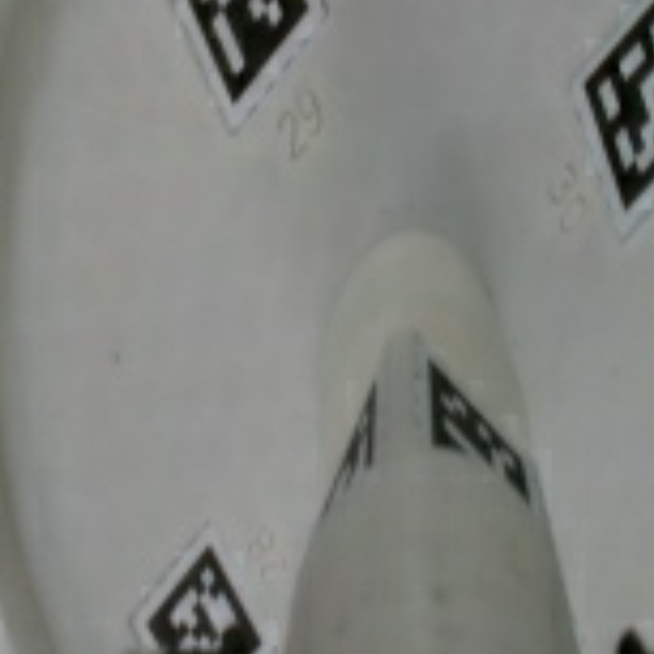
The camera sees the spot at pixel (36, 241) at a depth of 15.1 cm.
The distance of the spot at pixel (211, 237) from the spot at pixel (574, 356) is about 8.4 cm.
In camera coordinates, the spot at pixel (237, 485) has a depth of 16.1 cm.
The depth of the spot at pixel (566, 395) is 15.4 cm.
The real-world distance between the spot at pixel (566, 395) and the spot at pixel (237, 485) is approximately 7.8 cm.
A string stretched from the spot at pixel (374, 23) to the spot at pixel (36, 241) would measure 7.6 cm.
Along the camera's viewing axis, the spot at pixel (211, 237) is 15.0 cm out.
